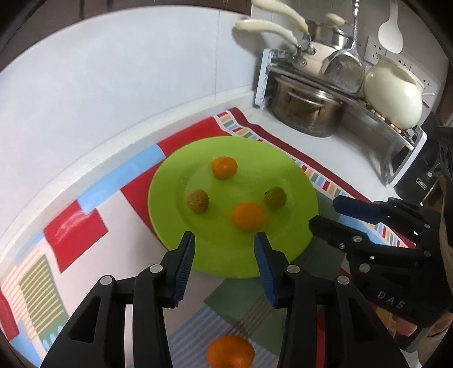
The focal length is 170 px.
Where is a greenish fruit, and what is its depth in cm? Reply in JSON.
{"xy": [276, 196], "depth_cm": 20.1}
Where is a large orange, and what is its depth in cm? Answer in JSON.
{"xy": [247, 216], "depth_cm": 17.1}
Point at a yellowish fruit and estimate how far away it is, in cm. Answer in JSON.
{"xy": [197, 198], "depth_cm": 19.2}
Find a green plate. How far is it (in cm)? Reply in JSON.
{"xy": [224, 249], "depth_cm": 17.4}
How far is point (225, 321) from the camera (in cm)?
13.5
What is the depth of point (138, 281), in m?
0.07
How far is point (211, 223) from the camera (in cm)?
19.8
